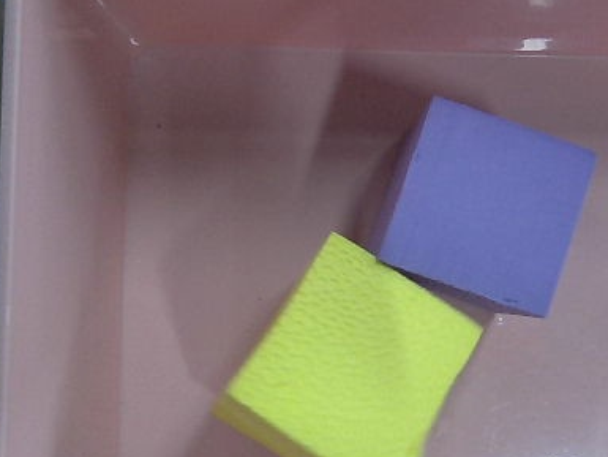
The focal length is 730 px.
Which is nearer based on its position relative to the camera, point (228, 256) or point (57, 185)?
point (57, 185)

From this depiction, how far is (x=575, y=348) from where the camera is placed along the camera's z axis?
0.993 ft

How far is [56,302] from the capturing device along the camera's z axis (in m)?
0.233

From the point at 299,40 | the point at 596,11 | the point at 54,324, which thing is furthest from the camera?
the point at 299,40

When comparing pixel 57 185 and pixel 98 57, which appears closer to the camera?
pixel 57 185

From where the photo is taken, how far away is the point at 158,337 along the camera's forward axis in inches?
11.79

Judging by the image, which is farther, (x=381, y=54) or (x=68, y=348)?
(x=381, y=54)

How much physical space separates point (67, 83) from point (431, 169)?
12.1 centimetres

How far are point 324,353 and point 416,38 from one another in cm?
13.8

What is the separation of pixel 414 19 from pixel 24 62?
0.142m

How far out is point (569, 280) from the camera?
11.97 inches

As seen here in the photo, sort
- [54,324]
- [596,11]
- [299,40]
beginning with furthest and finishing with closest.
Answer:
[299,40]
[596,11]
[54,324]

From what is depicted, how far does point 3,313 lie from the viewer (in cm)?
20.2

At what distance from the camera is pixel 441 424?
0.983 ft

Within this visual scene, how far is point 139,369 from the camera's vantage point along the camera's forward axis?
0.299 m

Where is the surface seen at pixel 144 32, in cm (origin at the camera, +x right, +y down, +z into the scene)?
(-6.2, -7.7, 29.4)

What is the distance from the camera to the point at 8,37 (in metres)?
0.204

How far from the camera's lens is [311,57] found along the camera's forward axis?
1.004 ft

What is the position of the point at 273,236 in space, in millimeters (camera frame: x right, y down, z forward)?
(-12, 3, 302)

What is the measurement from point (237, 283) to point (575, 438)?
0.154 metres

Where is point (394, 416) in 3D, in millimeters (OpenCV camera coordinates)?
(29, 61, 238)

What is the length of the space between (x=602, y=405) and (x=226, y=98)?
20.2 centimetres

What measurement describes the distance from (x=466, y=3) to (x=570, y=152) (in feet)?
0.219
